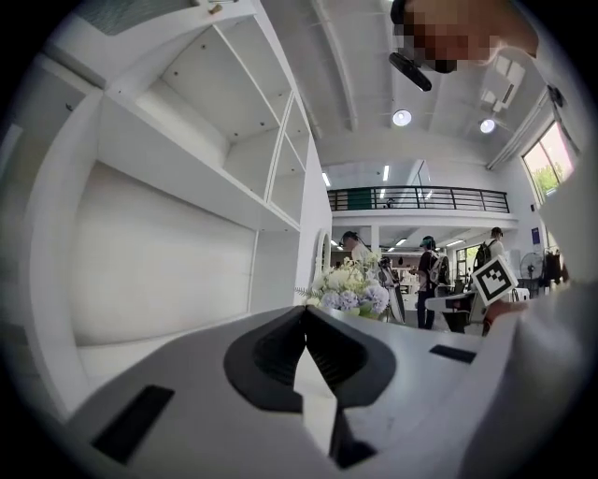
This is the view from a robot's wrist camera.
<question>Can you tell me which is farther away, the spot at pixel (267, 217) or the spot at pixel (370, 360)? Reply in plain English.</question>
<answer>the spot at pixel (267, 217)</answer>
<question>Can you tell me which is farther away, the spot at pixel (197, 354) or the spot at pixel (232, 326)? Reply in plain English.</question>
<answer>the spot at pixel (232, 326)</answer>
<question>Can you tell me which is farther away, the spot at pixel (252, 274) or the spot at pixel (275, 369)? Reply in plain English.</question>
<answer>the spot at pixel (252, 274)</answer>
<question>Less than 30 centimeters between the lens and the spot at pixel (250, 148)? Write 1 for yes and 0 for no.</question>
<answer>0</answer>
<question>I need the actual distance from the spot at pixel (370, 360) to the spot at pixel (275, 369), not the on-screen one. Reply in plain English.</question>
<answer>About 5.5 centimeters, straight-line.</answer>
